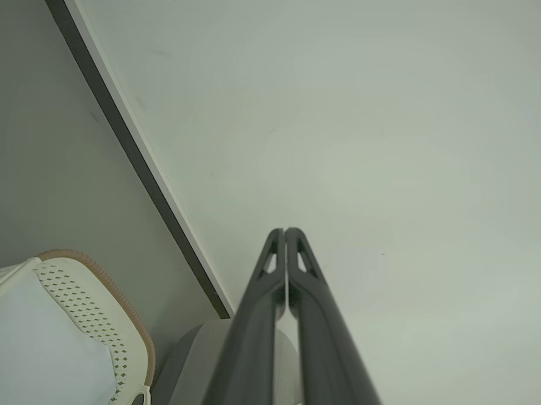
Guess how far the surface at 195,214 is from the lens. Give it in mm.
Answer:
about 793 mm
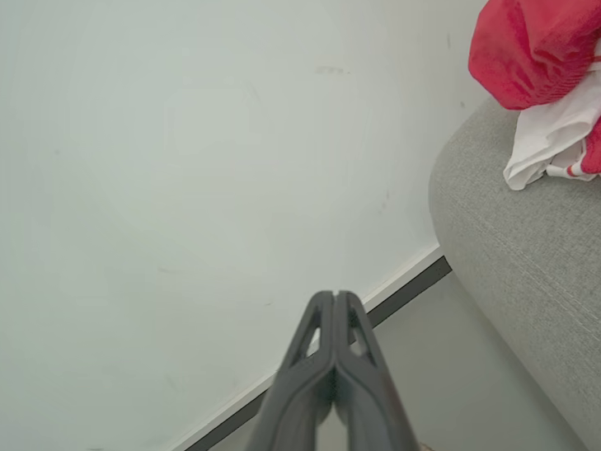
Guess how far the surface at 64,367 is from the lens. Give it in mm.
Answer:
about 809 mm
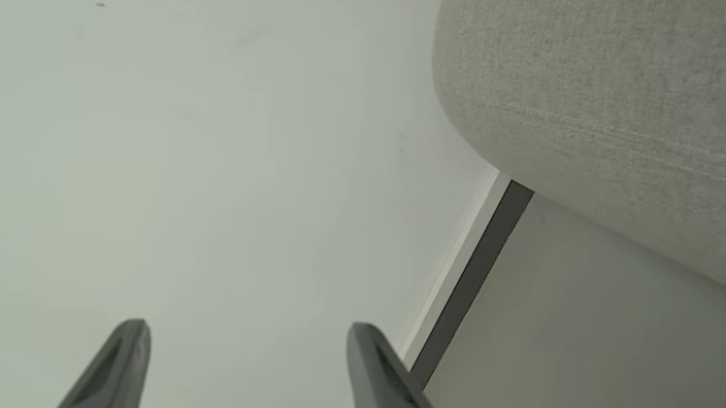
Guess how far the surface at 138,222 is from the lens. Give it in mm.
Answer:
about 617 mm
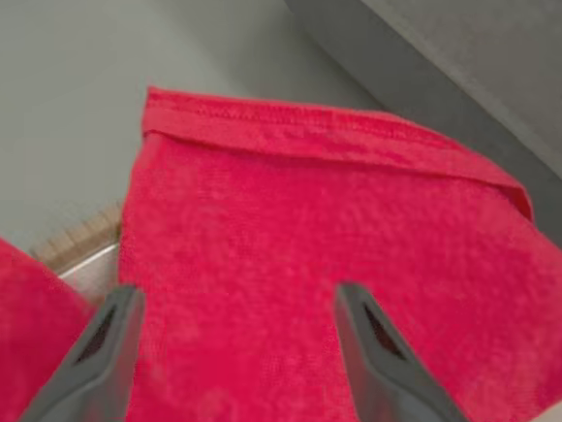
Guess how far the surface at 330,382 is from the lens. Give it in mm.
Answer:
about 162 mm
